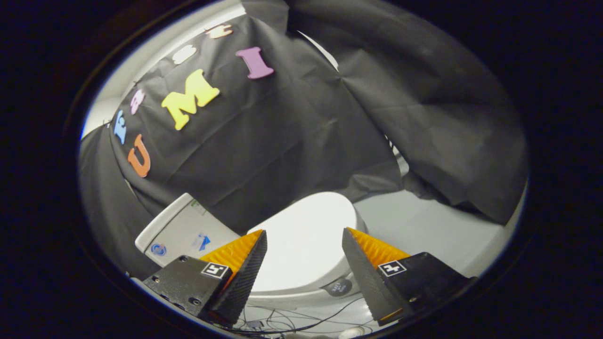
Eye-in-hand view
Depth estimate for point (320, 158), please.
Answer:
1046 millimetres.
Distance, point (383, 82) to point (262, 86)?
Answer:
713 millimetres.
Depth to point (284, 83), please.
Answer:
801 millimetres.
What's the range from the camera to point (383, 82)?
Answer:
461 millimetres.
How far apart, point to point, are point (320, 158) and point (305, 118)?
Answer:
335 millimetres.
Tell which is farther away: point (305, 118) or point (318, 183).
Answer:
Point (318, 183).
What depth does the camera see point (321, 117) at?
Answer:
935 millimetres.
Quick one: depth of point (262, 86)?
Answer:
792 millimetres.
